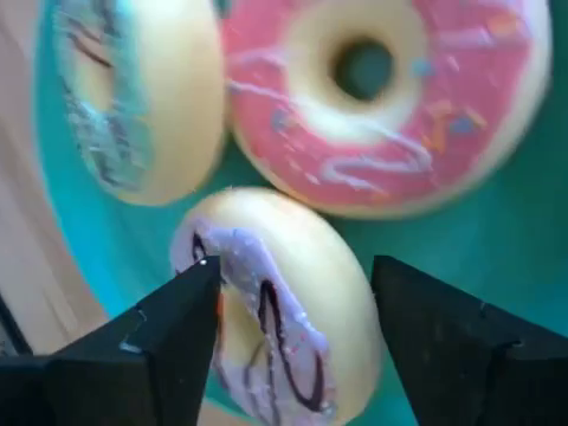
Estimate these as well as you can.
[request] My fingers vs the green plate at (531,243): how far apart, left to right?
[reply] 6.1 cm to the right.
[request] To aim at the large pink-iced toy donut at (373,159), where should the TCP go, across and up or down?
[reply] 1.6 cm to the right; 3.4 cm up.
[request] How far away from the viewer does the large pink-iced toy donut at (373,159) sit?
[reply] About 9.6 cm.
